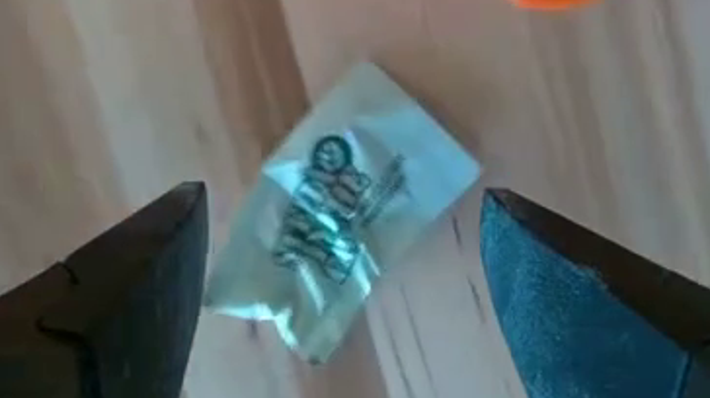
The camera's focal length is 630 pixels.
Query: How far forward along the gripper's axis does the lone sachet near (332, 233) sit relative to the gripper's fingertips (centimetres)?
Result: 2.2 centimetres
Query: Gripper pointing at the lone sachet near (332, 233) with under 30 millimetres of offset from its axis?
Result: Yes
